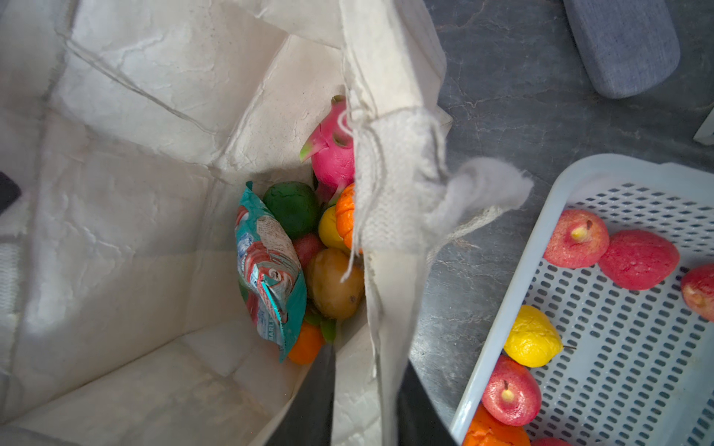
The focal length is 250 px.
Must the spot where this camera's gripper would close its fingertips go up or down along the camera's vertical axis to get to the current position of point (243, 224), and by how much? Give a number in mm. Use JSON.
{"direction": "up", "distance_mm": 42}

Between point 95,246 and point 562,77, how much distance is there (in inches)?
18.59

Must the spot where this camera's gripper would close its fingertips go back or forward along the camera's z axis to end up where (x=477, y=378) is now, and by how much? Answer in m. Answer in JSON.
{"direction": "forward", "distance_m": 0.125}

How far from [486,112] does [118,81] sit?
347 mm

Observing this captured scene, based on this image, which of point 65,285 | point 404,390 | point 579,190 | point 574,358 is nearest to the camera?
point 404,390

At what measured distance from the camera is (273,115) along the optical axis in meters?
0.24

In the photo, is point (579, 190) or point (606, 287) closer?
point (579, 190)

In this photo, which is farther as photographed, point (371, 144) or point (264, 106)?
point (264, 106)

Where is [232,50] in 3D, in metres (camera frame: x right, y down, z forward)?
(-0.090, -0.108, 0.176)

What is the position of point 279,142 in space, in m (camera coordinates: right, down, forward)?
(-0.086, -0.071, 0.263)

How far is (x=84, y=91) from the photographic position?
152 millimetres

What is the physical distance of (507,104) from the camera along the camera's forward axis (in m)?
0.31

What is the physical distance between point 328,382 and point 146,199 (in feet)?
0.73

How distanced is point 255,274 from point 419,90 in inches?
7.23

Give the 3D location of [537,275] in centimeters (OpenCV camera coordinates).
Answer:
(20.7, 6.7, 29.5)

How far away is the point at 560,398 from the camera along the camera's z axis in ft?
0.95

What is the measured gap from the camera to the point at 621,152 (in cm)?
27.8

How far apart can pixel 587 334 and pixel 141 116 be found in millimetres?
469

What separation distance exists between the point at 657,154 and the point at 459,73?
8.99 inches

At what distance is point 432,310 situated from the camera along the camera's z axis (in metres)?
0.33

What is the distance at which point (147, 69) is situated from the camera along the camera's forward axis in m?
0.16

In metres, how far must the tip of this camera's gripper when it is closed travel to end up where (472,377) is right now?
0.18

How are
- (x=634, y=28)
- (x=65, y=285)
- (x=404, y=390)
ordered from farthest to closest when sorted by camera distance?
(x=634, y=28)
(x=65, y=285)
(x=404, y=390)

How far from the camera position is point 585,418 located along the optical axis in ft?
0.93

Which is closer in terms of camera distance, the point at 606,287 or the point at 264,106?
the point at 264,106

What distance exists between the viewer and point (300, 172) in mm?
299

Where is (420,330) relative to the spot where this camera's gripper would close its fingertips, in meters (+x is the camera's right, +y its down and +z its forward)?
(0.081, 0.094, 0.239)
